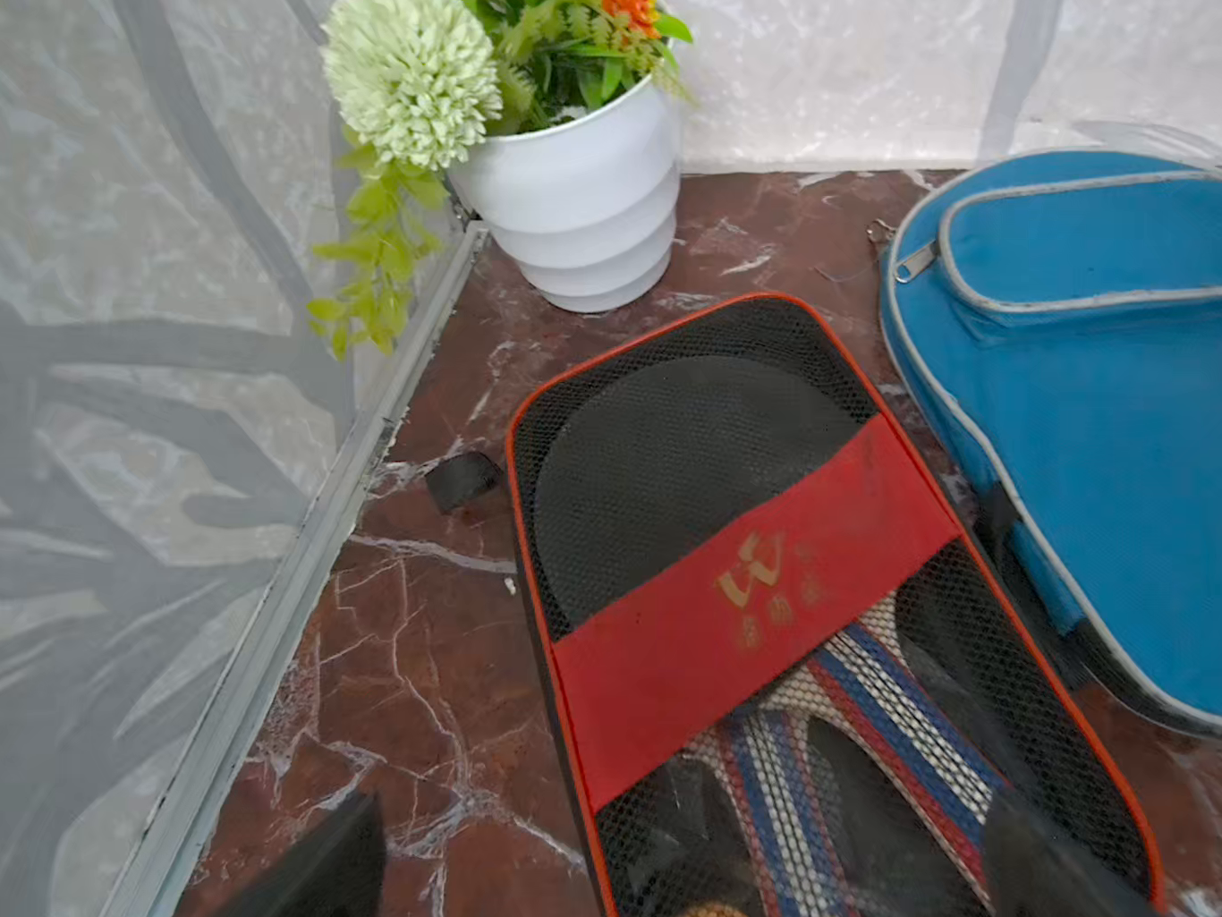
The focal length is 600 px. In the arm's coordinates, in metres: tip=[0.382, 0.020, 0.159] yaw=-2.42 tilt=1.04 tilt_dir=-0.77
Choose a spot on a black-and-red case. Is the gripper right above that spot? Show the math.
Black-and-red case: pixel (757, 585)
Where the gripper would land: (732, 863)
Error right in the image ≈ 0.014 m
Error up in the image ≈ 0.087 m
Image right, in the arm's axes = (cos(yaw), sin(yaw)) = (cos(-2.42), sin(-2.42)) = (-0.751, -0.661)
Image up, in the arm's axes = (-sin(yaw), cos(yaw)) = (0.661, -0.751)
Move = error right × image right + error up × image up = 0.014 × (-0.751, -0.661) + 0.087 × (0.661, -0.751) = (0.047, -0.075) m
Target = tip + move = (0.382, 0.020) + (0.047, -0.075) = (0.429, -0.055) m
Length of the move = √(0.047² + (-0.075)²) = 0.089 m
Lined up (within 0.02 m)? 0.089 ≥ 0.02, so no
